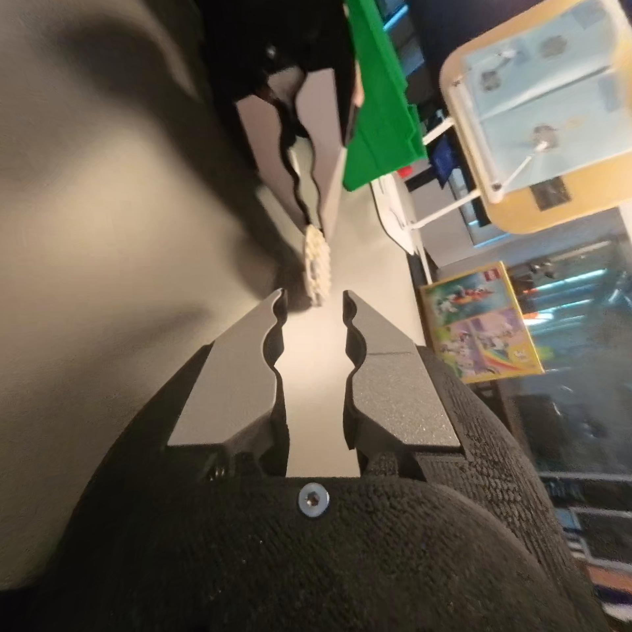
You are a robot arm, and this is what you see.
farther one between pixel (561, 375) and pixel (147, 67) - Pixel (561, 375).
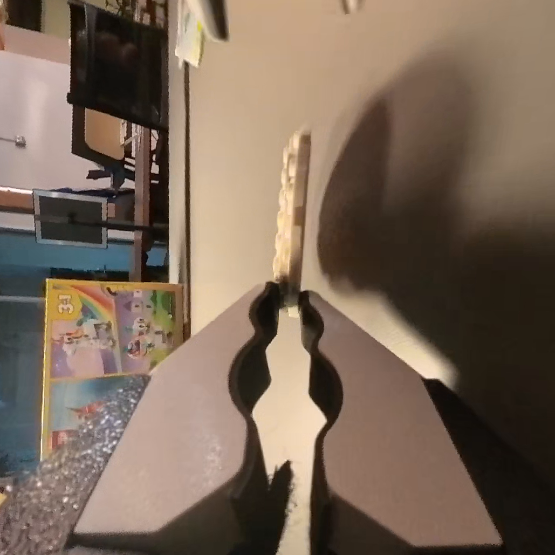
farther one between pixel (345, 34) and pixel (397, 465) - Pixel (345, 34).
